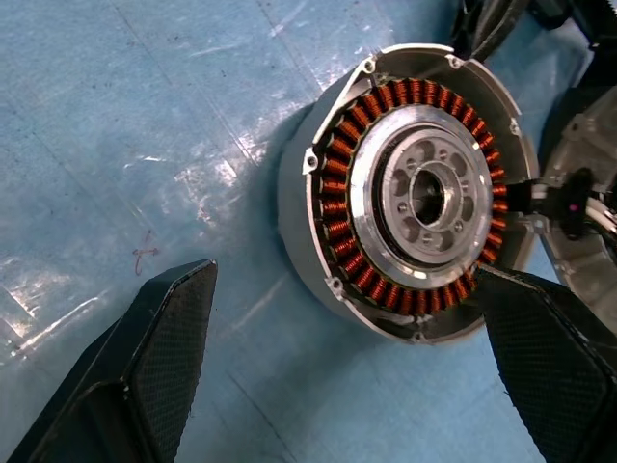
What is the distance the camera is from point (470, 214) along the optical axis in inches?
4.91

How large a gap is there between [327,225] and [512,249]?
73 mm

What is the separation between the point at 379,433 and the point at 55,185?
0.139 meters

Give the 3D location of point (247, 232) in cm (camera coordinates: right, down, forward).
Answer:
(-1.8, 0.0, 12.3)

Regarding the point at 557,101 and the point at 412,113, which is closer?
the point at 412,113

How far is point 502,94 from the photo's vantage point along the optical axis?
5.11 inches

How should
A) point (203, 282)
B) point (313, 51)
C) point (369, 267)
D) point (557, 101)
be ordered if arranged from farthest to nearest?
point (557, 101) → point (313, 51) → point (369, 267) → point (203, 282)

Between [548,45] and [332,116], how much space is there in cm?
16.5

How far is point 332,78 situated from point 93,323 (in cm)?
10.9

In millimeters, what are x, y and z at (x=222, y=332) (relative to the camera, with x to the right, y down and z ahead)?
(-26, 31, 119)

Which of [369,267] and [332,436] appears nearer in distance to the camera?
[369,267]

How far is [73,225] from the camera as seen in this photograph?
10.2 centimetres

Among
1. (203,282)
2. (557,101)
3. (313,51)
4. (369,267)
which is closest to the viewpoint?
(203,282)

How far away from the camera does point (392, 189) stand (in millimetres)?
114

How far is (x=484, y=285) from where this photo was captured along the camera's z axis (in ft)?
0.318

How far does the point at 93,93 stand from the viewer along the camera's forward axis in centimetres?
10.4

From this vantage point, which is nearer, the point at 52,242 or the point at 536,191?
the point at 52,242

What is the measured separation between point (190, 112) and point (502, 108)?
0.106 m

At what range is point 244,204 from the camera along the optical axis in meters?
0.123

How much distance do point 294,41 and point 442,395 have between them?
0.497ft

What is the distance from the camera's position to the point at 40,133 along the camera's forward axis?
9.9 cm

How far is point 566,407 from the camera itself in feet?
0.214

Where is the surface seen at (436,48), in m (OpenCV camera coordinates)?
(0.042, -0.059, 0.120)
